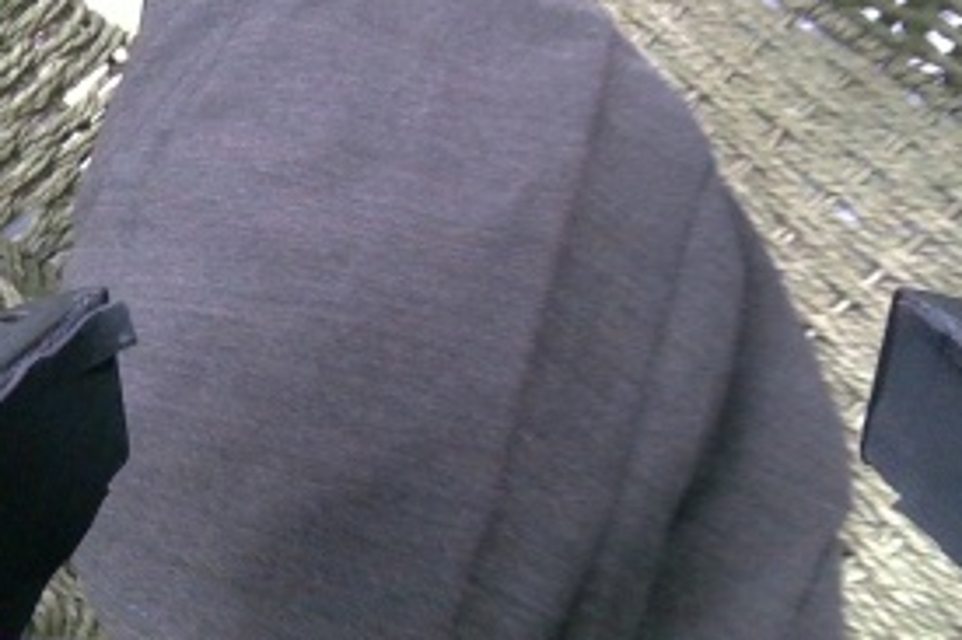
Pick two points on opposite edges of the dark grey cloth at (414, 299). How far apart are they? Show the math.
Real size ≈ 15.1 cm
Opposite edges: (124, 299), (785, 299)
Apparent size = 785 − 124 = 661 px
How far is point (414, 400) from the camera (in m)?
0.123
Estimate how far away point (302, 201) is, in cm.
14.5
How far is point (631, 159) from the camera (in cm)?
15.9
